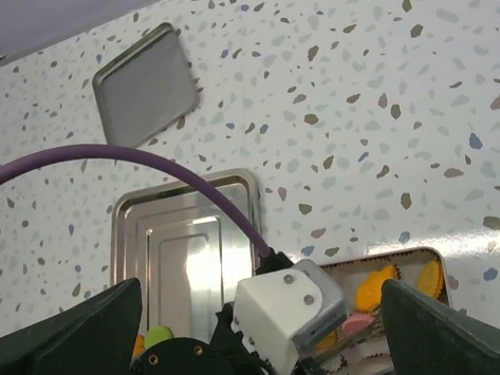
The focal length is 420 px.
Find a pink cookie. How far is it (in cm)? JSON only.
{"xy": [357, 322], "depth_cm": 45.9}
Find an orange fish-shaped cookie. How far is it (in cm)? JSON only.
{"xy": [369, 294], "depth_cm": 47.1}
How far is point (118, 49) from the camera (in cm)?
75.5
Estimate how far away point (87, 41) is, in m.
0.795
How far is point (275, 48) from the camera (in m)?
0.617
